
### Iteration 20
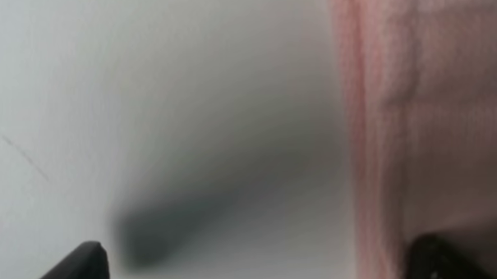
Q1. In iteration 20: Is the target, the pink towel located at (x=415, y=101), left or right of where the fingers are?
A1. right


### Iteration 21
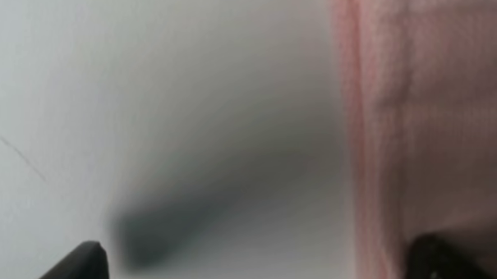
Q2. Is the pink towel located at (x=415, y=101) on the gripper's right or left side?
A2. right

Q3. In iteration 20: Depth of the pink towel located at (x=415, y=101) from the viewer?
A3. 10.0 centimetres

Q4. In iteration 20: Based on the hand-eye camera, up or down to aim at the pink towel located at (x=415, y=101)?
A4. up

